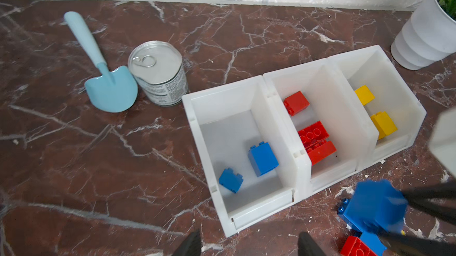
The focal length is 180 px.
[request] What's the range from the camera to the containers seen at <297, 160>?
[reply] 23.0 centimeters.
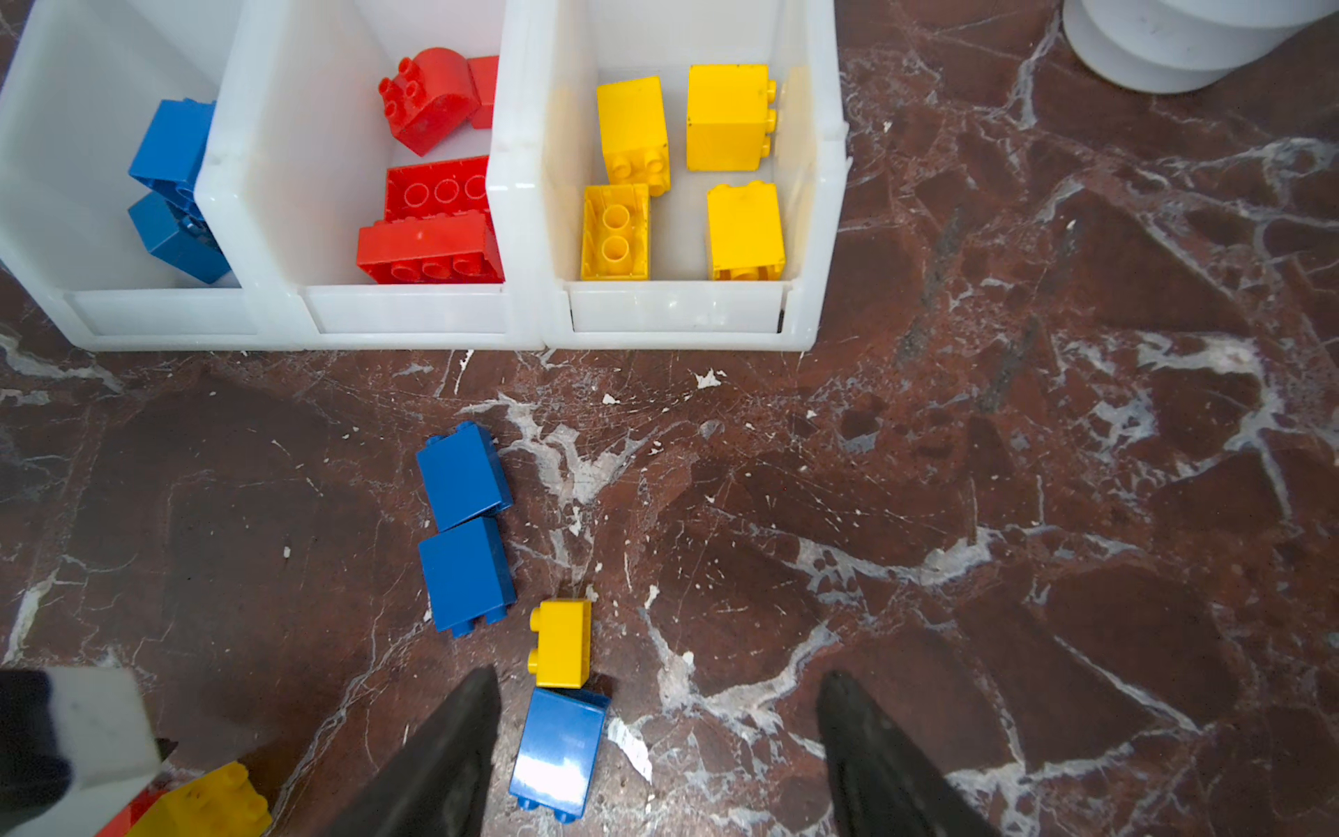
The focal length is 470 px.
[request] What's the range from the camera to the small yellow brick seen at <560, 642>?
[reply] 20.1 centimeters.
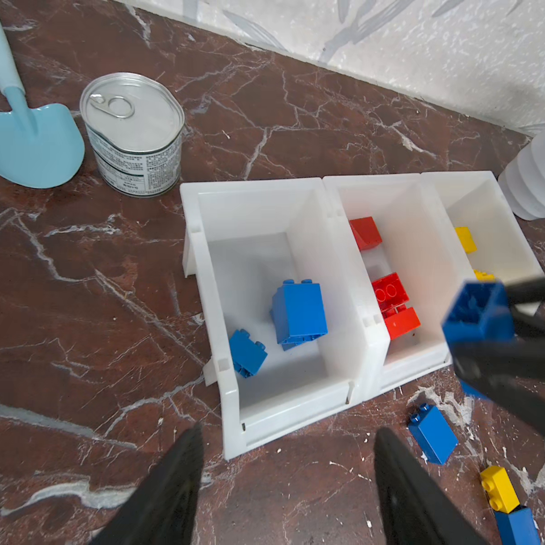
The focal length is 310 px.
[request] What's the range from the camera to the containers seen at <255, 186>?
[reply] 24.4 centimeters.
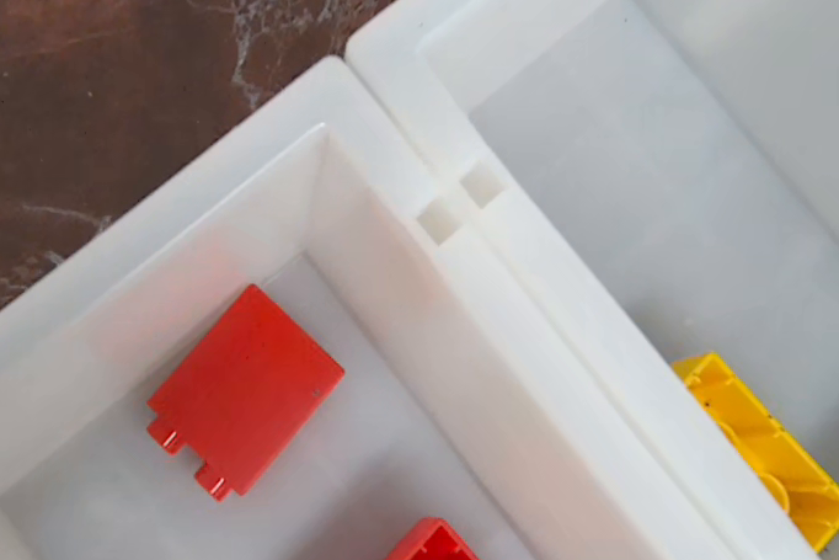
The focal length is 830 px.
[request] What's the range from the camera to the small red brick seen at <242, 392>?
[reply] 20.1 centimeters.
